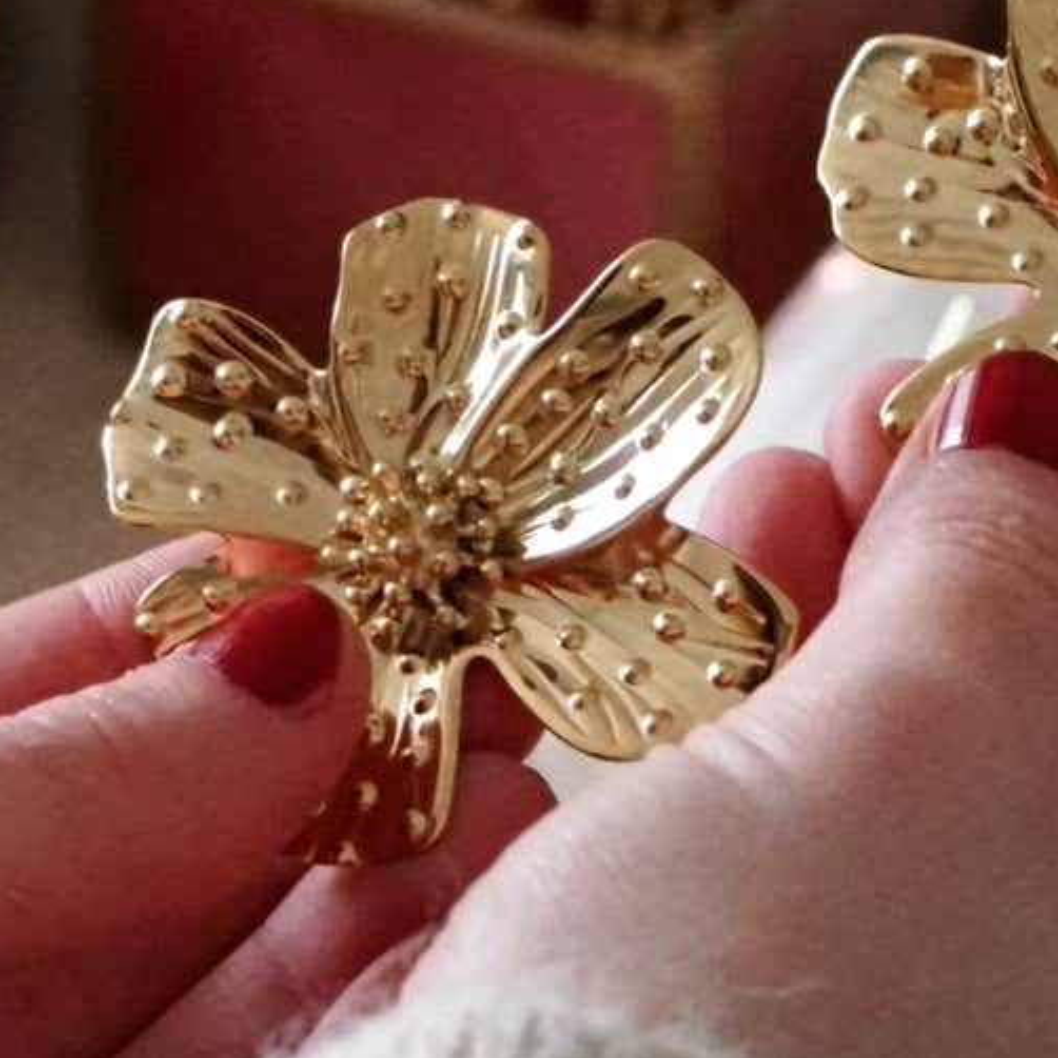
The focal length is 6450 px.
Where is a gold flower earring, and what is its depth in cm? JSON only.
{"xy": [468, 496], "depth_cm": 45.7}
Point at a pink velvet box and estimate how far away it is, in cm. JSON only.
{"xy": [532, 100], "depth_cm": 70.8}
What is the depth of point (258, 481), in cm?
45.7
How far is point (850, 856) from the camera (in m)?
0.395
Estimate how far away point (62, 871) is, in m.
0.433
